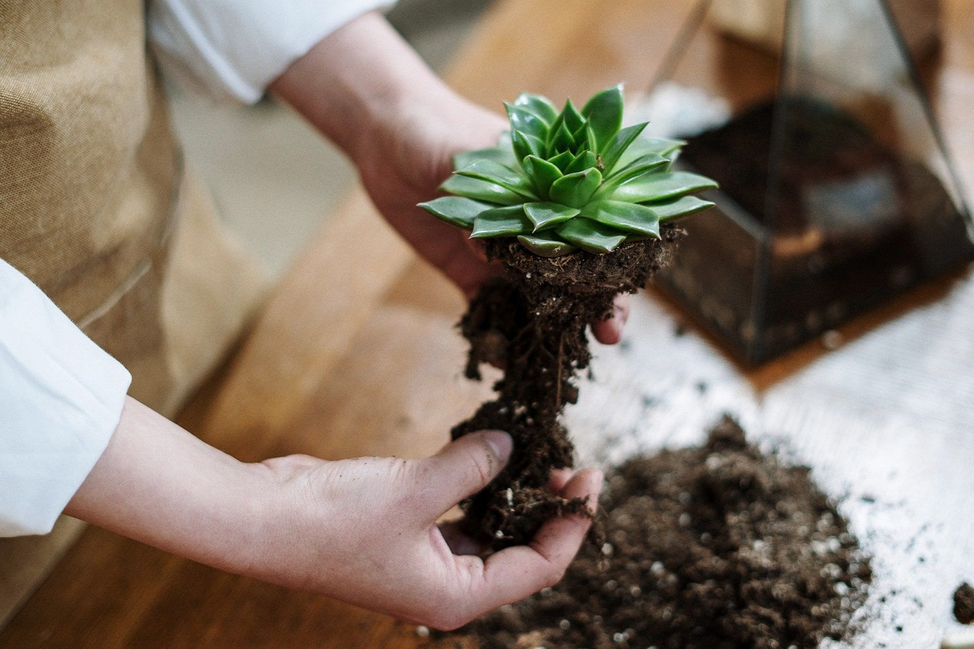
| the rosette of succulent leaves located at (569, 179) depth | 465 millimetres |
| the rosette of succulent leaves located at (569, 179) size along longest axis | 125 millimetres |
